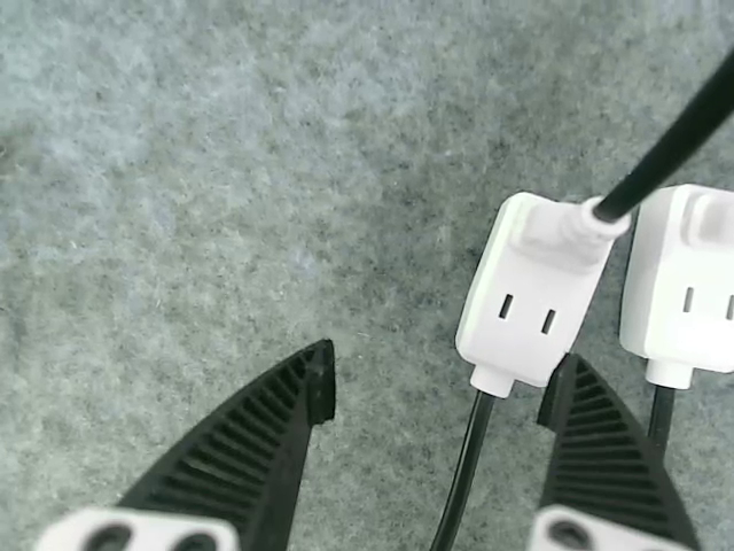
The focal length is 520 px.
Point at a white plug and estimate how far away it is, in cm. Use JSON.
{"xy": [562, 230], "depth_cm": 11.8}
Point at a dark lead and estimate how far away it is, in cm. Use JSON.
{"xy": [677, 127], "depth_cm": 7.3}
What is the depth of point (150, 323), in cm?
16.1
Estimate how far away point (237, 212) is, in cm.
16.0
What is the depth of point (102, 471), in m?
0.163
